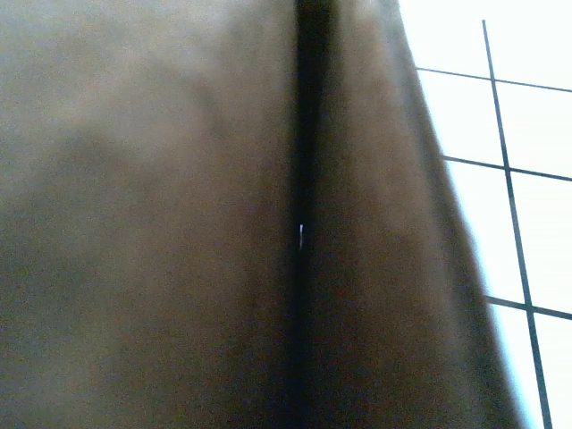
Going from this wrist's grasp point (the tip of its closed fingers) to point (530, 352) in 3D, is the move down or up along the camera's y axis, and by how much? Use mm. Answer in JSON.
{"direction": "down", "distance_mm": 33}

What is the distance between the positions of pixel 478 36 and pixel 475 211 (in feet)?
0.68

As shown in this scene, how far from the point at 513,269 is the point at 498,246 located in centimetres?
1.5

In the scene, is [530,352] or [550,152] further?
[550,152]

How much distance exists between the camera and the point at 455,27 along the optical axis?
1.100 ft

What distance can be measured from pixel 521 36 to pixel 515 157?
0.17 meters

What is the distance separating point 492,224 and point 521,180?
4.7 centimetres

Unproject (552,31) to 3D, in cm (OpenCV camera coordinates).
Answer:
(25.5, -17.8, 33.4)

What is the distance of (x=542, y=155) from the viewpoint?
0.25 meters

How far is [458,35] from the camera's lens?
12.94 inches

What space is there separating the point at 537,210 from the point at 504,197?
0.068 ft

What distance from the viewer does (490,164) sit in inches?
9.51

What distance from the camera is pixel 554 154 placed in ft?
0.81

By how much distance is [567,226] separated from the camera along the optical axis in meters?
0.21

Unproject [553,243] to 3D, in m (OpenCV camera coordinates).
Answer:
(0.160, 0.015, 0.208)

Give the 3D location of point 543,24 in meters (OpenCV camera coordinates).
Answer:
(0.251, -0.188, 0.341)

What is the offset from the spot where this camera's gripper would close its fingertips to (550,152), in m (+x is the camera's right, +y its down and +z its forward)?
(0.187, -0.081, 0.156)

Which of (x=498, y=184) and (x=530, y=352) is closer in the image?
(x=530, y=352)

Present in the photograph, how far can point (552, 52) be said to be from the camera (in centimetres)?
31.6

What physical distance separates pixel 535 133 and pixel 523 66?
0.09m

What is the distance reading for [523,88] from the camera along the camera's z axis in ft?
0.94

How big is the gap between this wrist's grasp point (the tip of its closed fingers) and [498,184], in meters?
0.20

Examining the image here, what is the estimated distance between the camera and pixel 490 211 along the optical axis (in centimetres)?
22.0
